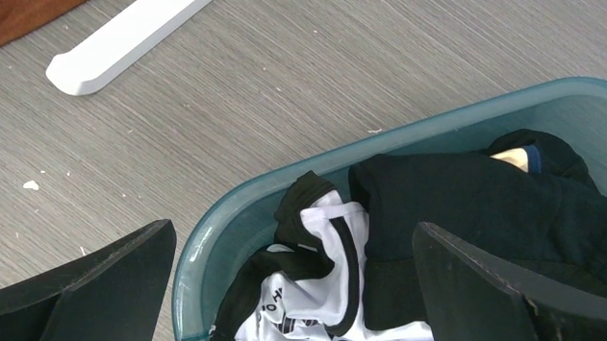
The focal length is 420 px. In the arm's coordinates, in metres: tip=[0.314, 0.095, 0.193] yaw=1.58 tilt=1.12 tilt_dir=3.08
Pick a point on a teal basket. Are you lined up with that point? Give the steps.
Teal basket: at (583, 109)
Where the gripper would land if it went straight down: (266, 252)
Gap right in the picture: about 0.227 m
Gap up in the picture: about 0.104 m
Picture right, in the arm's axes = (cos(yaw), sin(yaw)) = (cos(1.58), sin(1.58)) = (-0.009, 1.000)
Picture up, in the arm's axes = (-sin(yaw), cos(yaw)) = (-1.000, -0.009)
Move = gap right * picture right + gap up * picture up = 0.227 * (-0.009, 1.000) + 0.104 * (-1.000, -0.009) = (-0.106, 0.226) m
Goal = tip + move = (0.314, 0.095) + (-0.106, 0.226) = (0.208, 0.321) m
Distance to move = sqrt((-0.106)^2 + 0.226^2) = 0.250 m
Lined up (within 0.02 m)? 0.250 >= 0.02, so no
